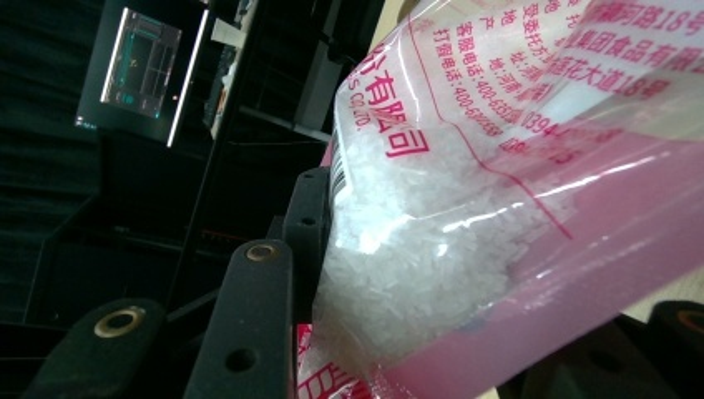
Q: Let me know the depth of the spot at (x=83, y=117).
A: 1.48 m.
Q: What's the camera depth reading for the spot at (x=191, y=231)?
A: Close to 1.23 m.
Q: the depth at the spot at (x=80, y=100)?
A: Around 1.46 m.
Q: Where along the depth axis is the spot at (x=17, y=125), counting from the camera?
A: 1.71 m from the camera.
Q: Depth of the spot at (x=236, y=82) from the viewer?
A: Approximately 1.10 m.
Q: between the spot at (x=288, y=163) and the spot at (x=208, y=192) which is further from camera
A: I think the spot at (x=288, y=163).
